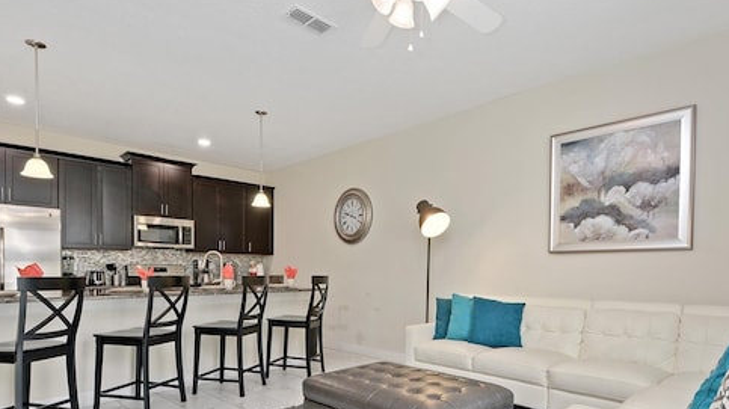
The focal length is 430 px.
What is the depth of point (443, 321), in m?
3.859
